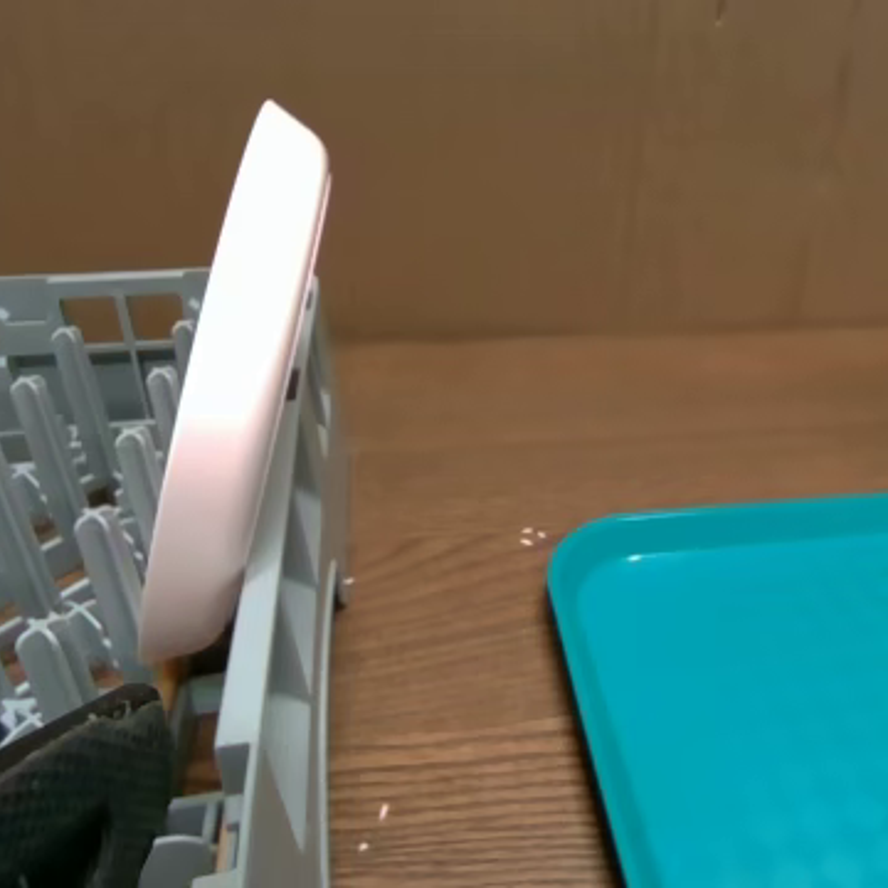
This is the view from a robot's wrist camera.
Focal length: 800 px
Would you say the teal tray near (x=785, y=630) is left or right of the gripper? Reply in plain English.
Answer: The teal tray near (x=785, y=630) is positioned to the gripper's right.
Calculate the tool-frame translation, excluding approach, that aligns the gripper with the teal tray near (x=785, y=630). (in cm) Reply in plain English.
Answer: The alignment correction needed for the teal tray near (x=785, y=630) in the end effector's frame is 9.8 cm right and 15.1 cm down.
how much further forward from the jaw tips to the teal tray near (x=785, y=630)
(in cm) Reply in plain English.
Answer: Projected onto the approach axis, the distance from the fingertips to the teal tray near (x=785, y=630) comes to 20.5 cm.
